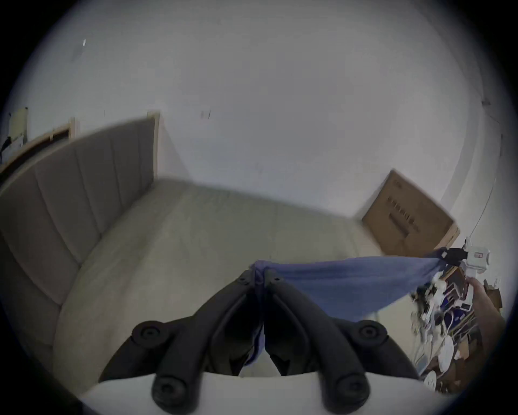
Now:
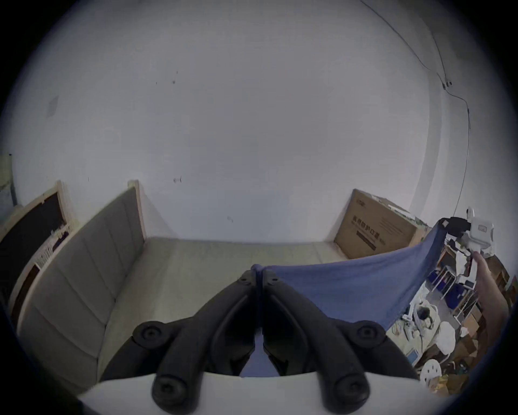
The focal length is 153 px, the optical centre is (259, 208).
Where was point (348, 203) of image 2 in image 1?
[384, 183]
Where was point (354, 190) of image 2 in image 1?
[392, 171]
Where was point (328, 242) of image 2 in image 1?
[355, 220]
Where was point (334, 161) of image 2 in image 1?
[378, 130]
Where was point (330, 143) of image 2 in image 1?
[377, 110]
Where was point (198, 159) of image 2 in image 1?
[233, 92]
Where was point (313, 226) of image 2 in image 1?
[345, 198]
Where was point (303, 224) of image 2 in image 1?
[335, 192]
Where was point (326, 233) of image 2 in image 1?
[356, 210]
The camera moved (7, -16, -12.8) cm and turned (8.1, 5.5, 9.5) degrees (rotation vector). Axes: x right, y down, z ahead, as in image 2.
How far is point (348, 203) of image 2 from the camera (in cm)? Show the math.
Match in image 1: (384, 183)
Lens distortion: too large to triangulate
Estimated depth ≈ 111.8 cm
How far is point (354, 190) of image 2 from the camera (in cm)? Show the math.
Match in image 1: (392, 171)
Lens distortion: too large to triangulate
Estimated depth ≈ 107.4 cm
